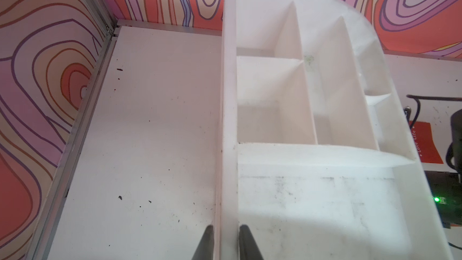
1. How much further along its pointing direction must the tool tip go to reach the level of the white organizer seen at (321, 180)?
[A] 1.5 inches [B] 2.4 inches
[B]
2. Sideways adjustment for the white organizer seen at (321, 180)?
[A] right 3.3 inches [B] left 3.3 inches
[A]
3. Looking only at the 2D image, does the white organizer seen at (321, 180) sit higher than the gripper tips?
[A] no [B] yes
[B]
